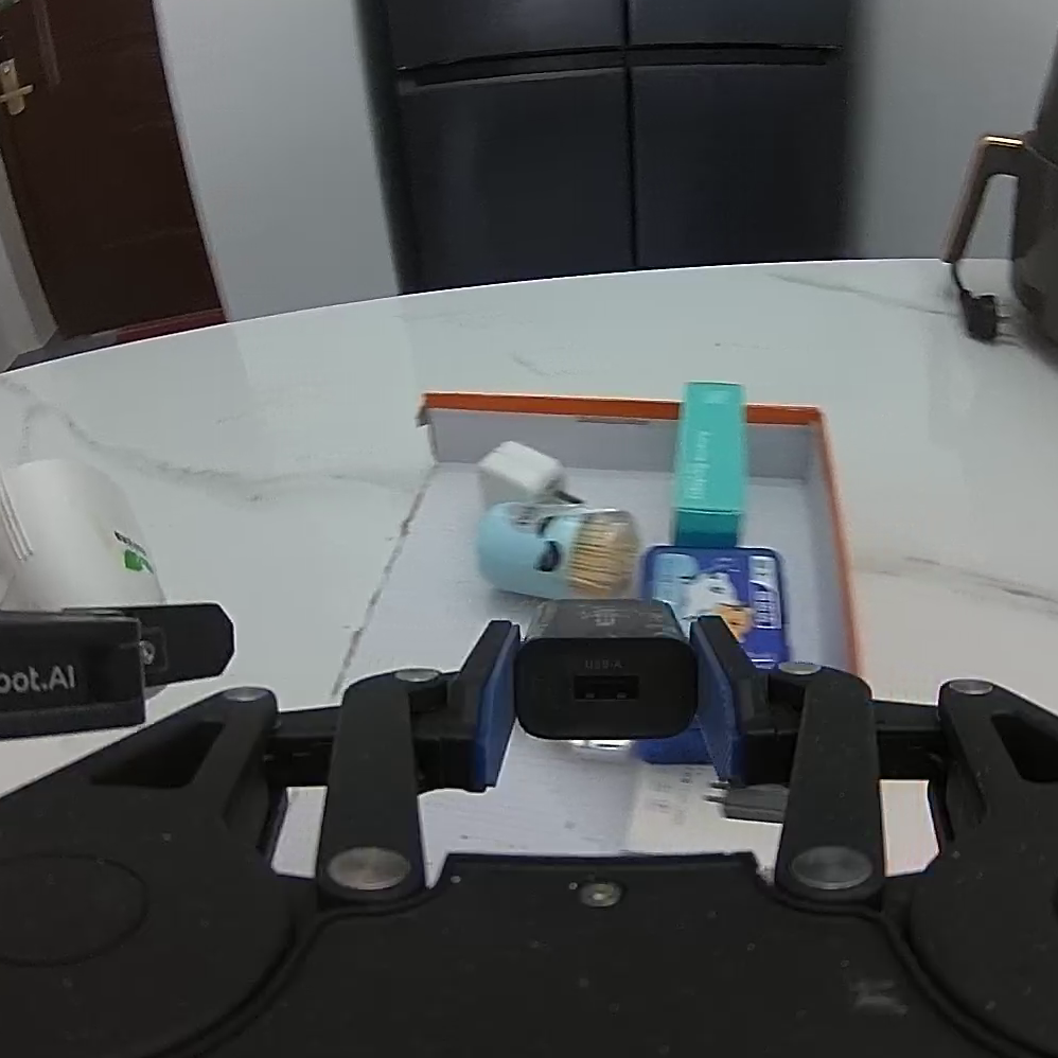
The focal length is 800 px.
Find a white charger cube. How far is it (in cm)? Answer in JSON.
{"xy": [519, 471], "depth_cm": 40.5}
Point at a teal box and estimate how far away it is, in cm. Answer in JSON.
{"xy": [709, 462], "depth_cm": 35.8}
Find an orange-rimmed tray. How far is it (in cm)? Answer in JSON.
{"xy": [839, 543], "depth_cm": 34.8}
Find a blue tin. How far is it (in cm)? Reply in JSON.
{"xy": [718, 592], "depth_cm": 31.0}
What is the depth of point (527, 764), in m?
0.299
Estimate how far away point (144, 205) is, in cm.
207.2
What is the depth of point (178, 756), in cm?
7.9
